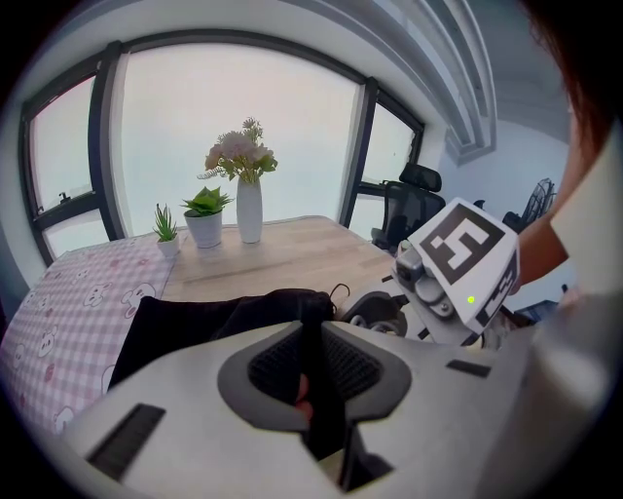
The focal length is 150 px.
Camera-to-spot at 294,129 range? Answer in cm. Use a full sentence.

From the look of it, the spot at 294,129 is 78 centimetres from the camera.

Looking at this photo, what's the depth of the spot at 405,169? Answer in cm. Use a full sentence.

The spot at 405,169 has a depth from the camera of 94 centimetres.

How distant is the spot at 346,274 from the spot at 299,194? Answer in cm. Use a full sentence.

A straight line from the spot at 299,194 to the spot at 346,274 would be 83 centimetres long.

Which object has the greater depth, the spot at 346,274 or the spot at 398,142? Use a full sentence.

Between the spot at 346,274 and the spot at 398,142, the object deeper in the scene is the spot at 398,142.

how much behind the spot at 180,248 is the spot at 299,194
Answer in cm. Use a full sentence.

With the spot at 180,248 set to zero depth, the spot at 299,194 sits at 69 centimetres.

